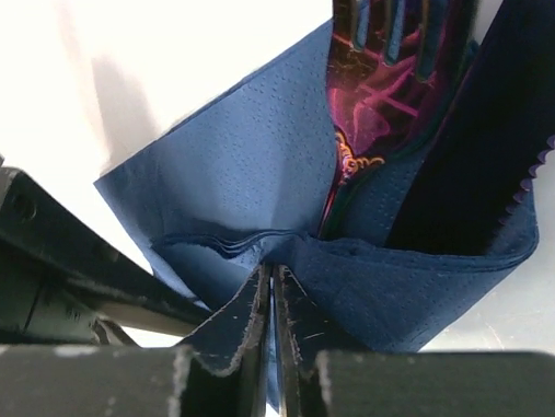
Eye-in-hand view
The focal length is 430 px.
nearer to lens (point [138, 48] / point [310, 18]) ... point [310, 18]
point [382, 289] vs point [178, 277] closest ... point [382, 289]
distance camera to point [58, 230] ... 140 mm
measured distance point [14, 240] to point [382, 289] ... 108 mm
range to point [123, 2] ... 133 mm
